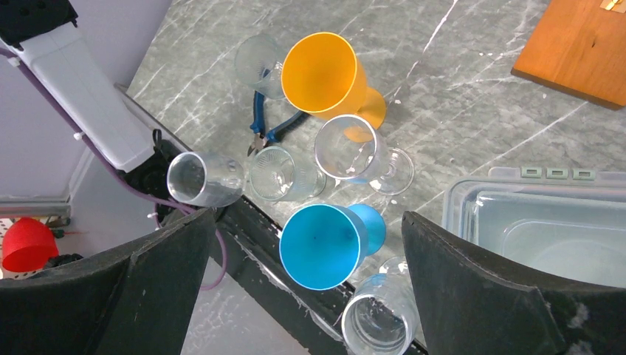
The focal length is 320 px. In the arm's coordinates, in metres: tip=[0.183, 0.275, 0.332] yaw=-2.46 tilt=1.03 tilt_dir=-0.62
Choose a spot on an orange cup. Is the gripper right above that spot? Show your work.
Orange cup: at (327, 90)
Going straight down, the gripper lands at: (410, 212)
Offset right in the picture ≈ -0.082 m
Offset up in the picture ≈ 0.150 m
Picture right, in the arm's axes = (cos(yaw), sin(yaw)) = (cos(-2.46), sin(-2.46)) = (-0.777, -0.630)
Picture up, in the arm's axes = (-sin(yaw), cos(yaw)) = (0.630, -0.777)
Move = offset right × picture right + offset up × picture up = -0.082 × (-0.777, -0.630) + 0.150 × (0.630, -0.777) = (0.158, -0.065) m
New position = tip + move = (0.183, 0.275) + (0.158, -0.065) = (0.341, 0.210) m
Distance to move = √(0.158² + (-0.065)²) = 0.171 m
Lined up (within 0.02 m)? 0.171 ≥ 0.02, so no
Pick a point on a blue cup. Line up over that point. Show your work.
Blue cup: at (333, 234)
Going straight down, the gripper lands at: (410, 212)
Offset right in the picture ≈ -0.083 m
Offset up in the picture ≈ -0.028 m
Picture right, in the arm's axes = (cos(yaw), sin(yaw)) = (cos(-2.46), sin(-2.46)) = (-0.777, -0.630)
Picture up, in the arm's axes = (-sin(yaw), cos(yaw)) = (0.630, -0.777)
Move = offset right × picture right + offset up × picture up = -0.083 × (-0.777, -0.630) + (-0.028) × (0.630, -0.777) = (0.047, 0.074) m
New position = tip + move = (0.183, 0.275) + (0.047, 0.074) = (0.230, 0.349) m
Distance to move = √(0.047² + 0.074²) = 0.088 m
Already lined up (within 0.02 m)? 0.088 ≥ 0.02, so no
